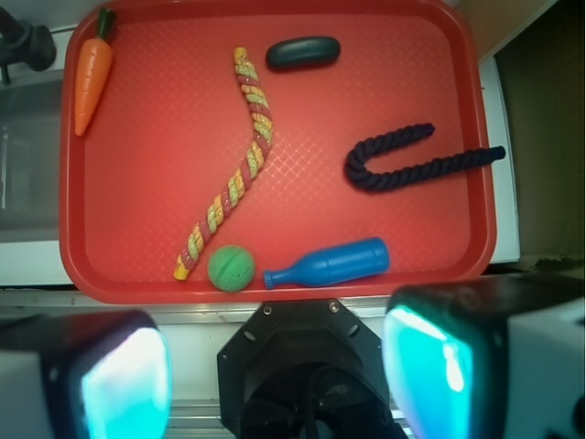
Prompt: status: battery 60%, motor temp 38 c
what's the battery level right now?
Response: the battery is at 60%.

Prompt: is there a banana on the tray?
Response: no, there isn't one

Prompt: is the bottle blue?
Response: yes, it's blue

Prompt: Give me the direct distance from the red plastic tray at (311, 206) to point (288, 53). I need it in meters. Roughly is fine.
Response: 0.15 meters

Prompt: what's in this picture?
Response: a red tray holding a toy carrot, two twisted ropes, a green ball, a blue bottle and a dark rounded object, with parts of a gripper at the bottom.

